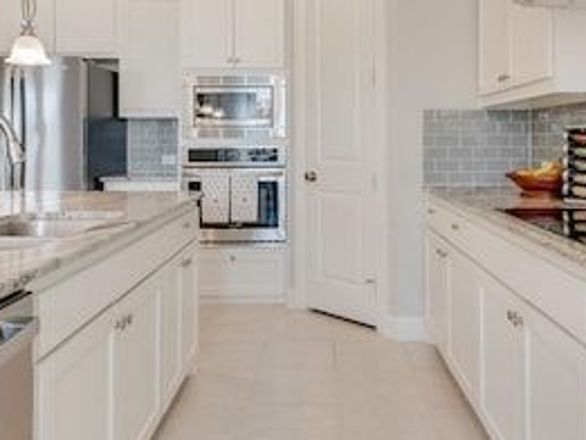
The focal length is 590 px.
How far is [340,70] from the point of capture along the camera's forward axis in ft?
11.7

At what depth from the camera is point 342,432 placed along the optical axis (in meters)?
2.40

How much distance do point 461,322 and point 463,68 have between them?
1533 millimetres

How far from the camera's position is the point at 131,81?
453cm

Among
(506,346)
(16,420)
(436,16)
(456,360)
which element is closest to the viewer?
(16,420)

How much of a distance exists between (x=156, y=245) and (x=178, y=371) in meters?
0.65

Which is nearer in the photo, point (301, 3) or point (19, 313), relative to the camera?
point (19, 313)

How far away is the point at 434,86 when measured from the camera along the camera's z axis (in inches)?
129

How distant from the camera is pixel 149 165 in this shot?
479 centimetres

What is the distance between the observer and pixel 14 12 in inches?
175

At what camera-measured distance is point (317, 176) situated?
3.81 meters

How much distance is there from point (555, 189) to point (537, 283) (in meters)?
1.27

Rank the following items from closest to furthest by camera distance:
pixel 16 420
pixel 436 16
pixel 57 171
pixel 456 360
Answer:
1. pixel 16 420
2. pixel 456 360
3. pixel 436 16
4. pixel 57 171

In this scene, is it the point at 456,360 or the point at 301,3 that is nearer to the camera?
the point at 456,360

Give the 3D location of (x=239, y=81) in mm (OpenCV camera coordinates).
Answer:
(-363, -978, 4039)

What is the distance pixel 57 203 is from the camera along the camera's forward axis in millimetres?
2521

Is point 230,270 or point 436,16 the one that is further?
point 230,270

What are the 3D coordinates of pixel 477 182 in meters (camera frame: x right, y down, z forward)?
(1.07, -0.23, 3.36)

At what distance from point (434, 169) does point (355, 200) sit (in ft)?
1.74

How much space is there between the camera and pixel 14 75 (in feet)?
13.0

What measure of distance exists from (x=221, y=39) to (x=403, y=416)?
2734 mm

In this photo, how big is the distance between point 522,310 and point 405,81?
6.09ft

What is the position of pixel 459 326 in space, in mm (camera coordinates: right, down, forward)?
(706, 429, 2526)
